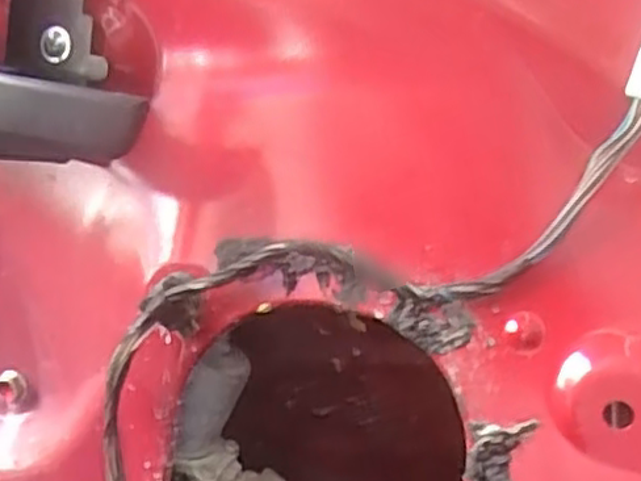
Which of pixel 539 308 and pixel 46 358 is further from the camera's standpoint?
pixel 46 358

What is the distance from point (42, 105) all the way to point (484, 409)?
0.518 feet

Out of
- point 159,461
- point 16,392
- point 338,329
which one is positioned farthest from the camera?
point 338,329

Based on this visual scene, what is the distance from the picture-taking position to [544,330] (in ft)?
0.799

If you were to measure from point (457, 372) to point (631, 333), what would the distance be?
0.167ft

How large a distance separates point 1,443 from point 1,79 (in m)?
0.146

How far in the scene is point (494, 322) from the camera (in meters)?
0.248

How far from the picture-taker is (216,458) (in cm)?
31.1

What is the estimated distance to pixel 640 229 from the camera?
240 millimetres

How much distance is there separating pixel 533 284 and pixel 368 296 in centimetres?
5.0

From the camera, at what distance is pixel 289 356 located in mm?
384

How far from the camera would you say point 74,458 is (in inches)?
11.86

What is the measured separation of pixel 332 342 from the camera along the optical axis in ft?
1.222

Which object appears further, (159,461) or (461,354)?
(159,461)

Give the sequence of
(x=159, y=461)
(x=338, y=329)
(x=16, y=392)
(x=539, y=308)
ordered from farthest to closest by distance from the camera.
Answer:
(x=338, y=329) > (x=16, y=392) > (x=159, y=461) > (x=539, y=308)

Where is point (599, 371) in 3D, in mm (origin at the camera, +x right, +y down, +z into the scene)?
(79, 37, 234)

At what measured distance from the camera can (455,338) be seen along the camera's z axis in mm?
249

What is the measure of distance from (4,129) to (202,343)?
9.2 cm

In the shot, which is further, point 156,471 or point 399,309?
point 156,471

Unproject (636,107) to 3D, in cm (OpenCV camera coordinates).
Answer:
(9.0, -3.8, 23.3)

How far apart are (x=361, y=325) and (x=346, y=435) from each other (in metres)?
0.056

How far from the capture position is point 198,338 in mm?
276

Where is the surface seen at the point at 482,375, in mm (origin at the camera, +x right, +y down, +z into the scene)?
(48, 40, 247)
